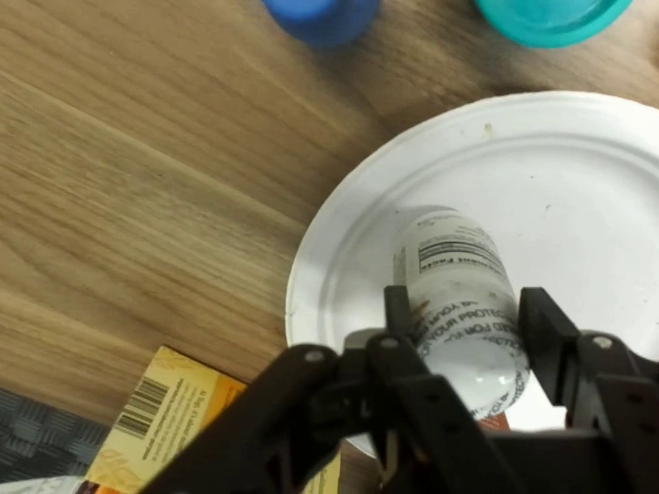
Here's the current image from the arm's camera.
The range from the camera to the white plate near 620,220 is 9 inches.
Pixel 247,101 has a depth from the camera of 8 inches.
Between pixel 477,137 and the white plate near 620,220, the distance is 3 inches.
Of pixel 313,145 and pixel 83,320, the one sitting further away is pixel 83,320.
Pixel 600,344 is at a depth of 5 inches.
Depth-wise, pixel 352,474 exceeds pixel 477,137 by 5 inches.
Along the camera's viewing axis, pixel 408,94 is 8 inches out.
